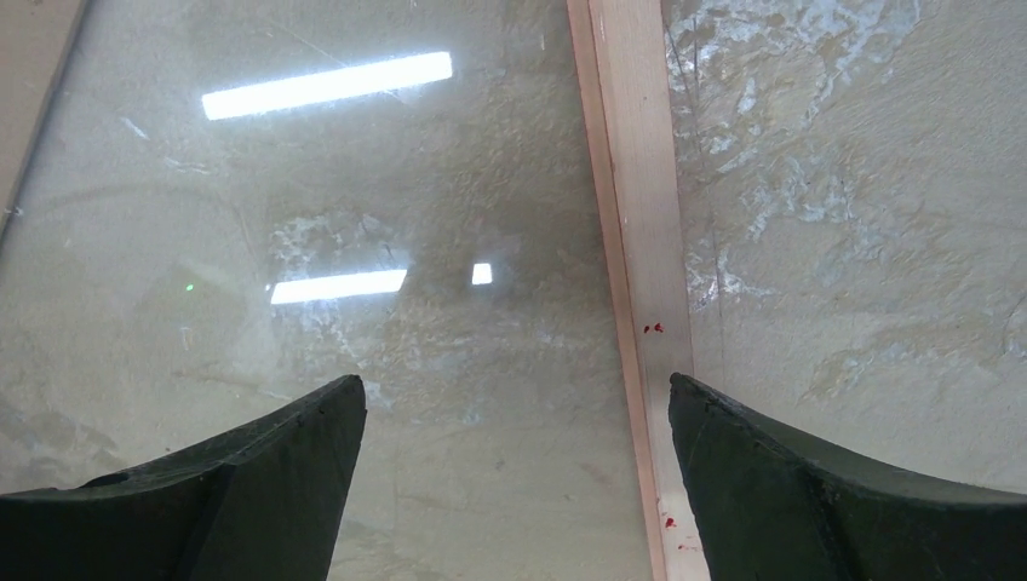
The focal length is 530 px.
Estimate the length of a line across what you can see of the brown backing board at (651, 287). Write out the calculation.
True size ~ 2.4 cm
Endpoints: (611, 293), (686, 282)
Size in the image = sqrt((686 - 611)**2 + (293 - 282)**2) = 76 px
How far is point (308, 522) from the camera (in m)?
0.11
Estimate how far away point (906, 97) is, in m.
0.14
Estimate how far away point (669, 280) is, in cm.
16.8
